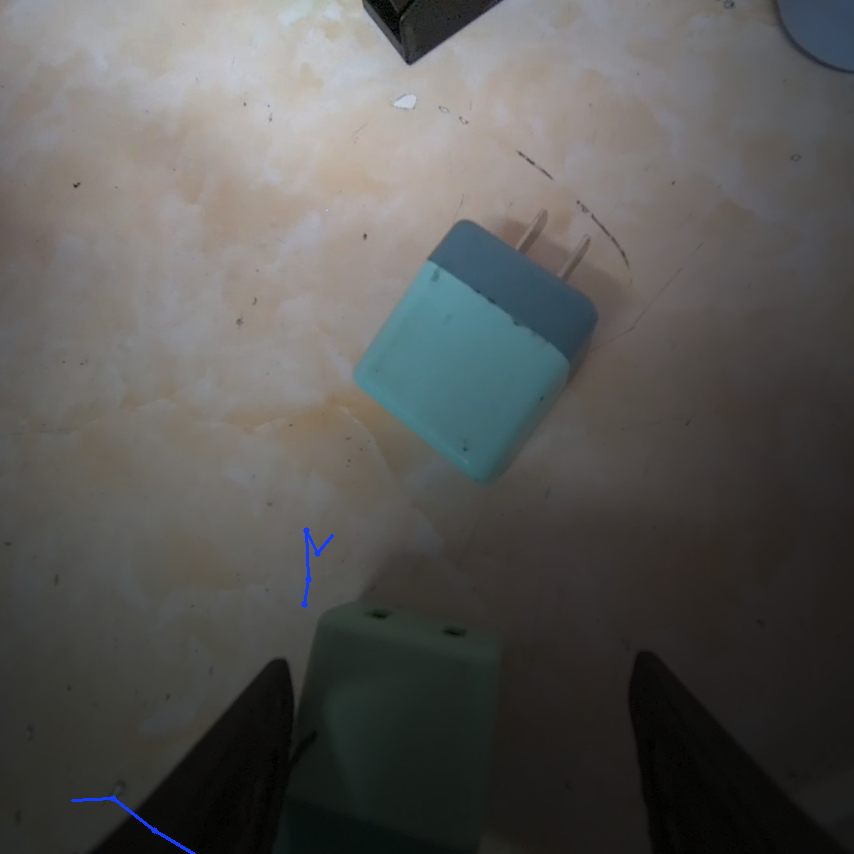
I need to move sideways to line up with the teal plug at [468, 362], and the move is 0.4 centimetres to the right.
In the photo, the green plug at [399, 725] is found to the left of the gripper.
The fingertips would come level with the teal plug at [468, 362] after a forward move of 3.8 centimetres.
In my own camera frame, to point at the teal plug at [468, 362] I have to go up.
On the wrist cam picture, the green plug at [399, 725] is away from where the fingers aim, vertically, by 0.6 centimetres down.
